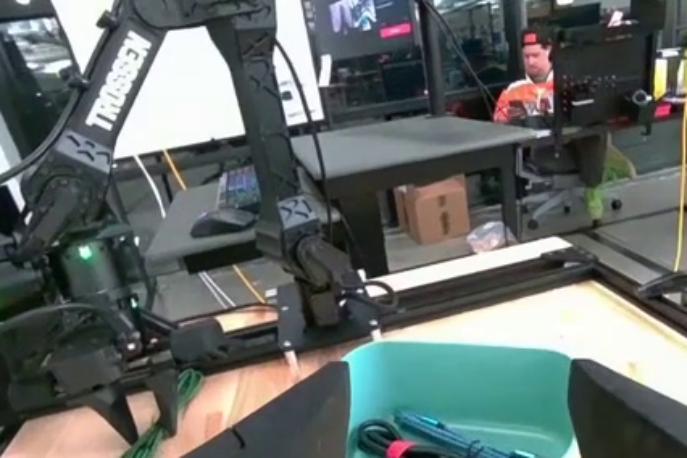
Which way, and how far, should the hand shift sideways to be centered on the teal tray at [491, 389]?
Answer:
That's 5.3 centimeters right.
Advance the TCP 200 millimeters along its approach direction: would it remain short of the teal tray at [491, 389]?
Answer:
Yep
